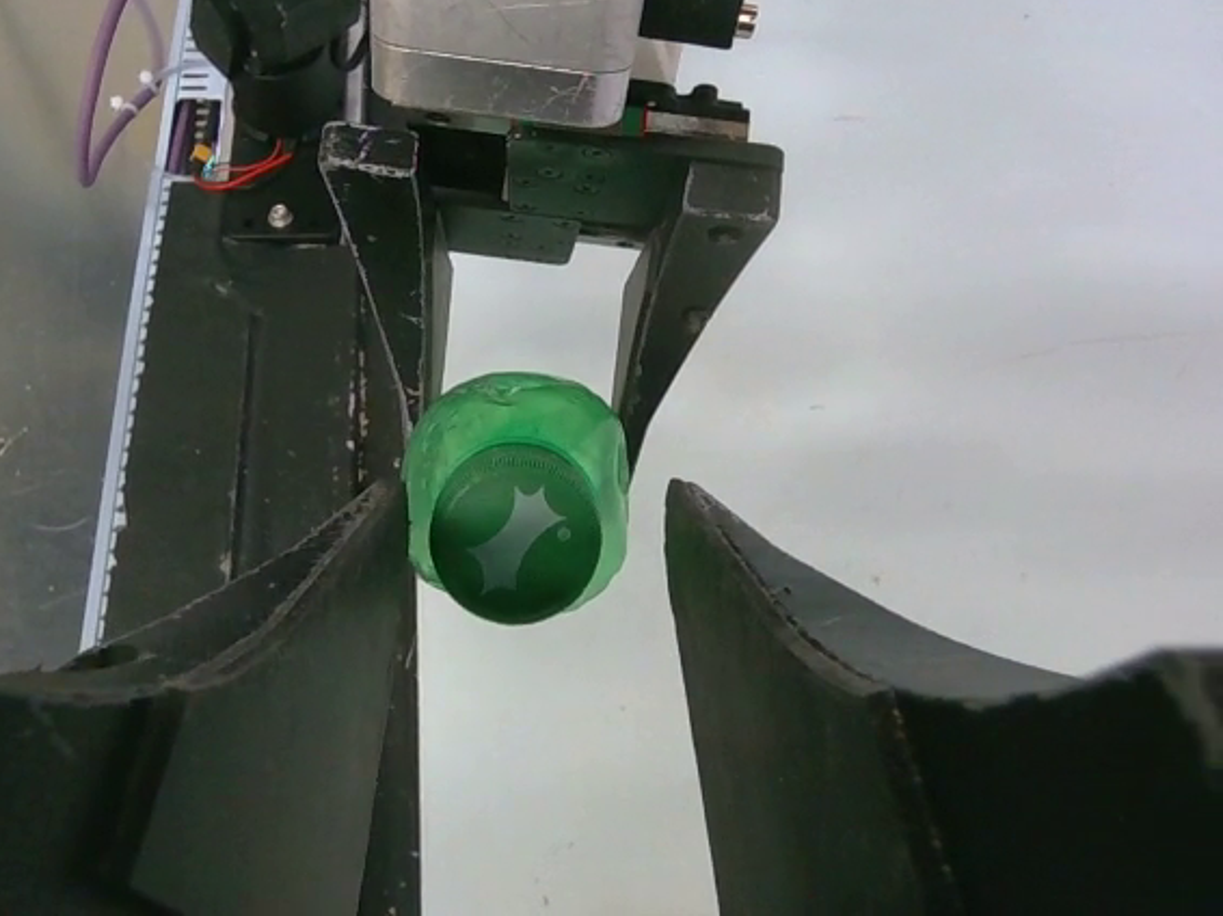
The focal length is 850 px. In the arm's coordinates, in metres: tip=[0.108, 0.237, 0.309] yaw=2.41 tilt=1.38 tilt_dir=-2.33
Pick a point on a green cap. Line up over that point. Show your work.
Green cap: at (526, 539)
Going straight down, the gripper lands at: (534, 497)
Gap right in the image: about -0.001 m
Gap up in the image: about -0.008 m
Image right, in the arm's axes = (cos(yaw), sin(yaw)) = (cos(2.41), sin(2.41)) = (-0.744, 0.668)
Image up, in the arm's axes = (-sin(yaw), cos(yaw)) = (-0.668, -0.744)
Move = gap right * image right + gap up * image up = -0.001 * (-0.744, 0.668) + (-0.008) * (-0.668, -0.744) = (0.006, 0.005) m
Goal = tip + move = (0.108, 0.237) + (0.006, 0.005) = (0.114, 0.242) m
Length of the move = sqrt(0.006^2 + 0.005^2) = 0.008 m
Lined up before the move (within 0.02 m)? 0.008 < 0.02, so yes
